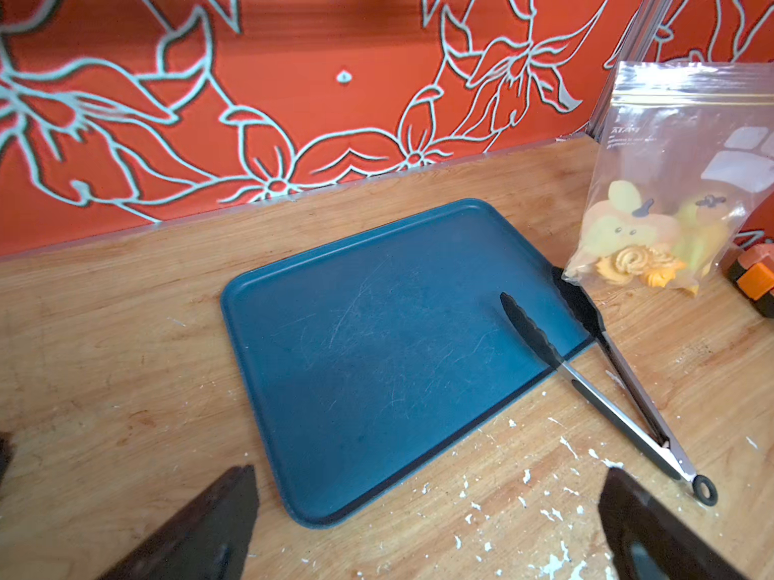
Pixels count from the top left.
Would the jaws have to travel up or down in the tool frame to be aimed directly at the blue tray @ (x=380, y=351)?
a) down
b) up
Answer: a
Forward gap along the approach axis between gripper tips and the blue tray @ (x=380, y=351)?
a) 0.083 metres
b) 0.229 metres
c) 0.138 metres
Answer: b
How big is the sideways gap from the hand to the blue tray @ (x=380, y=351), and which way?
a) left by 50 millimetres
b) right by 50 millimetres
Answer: a
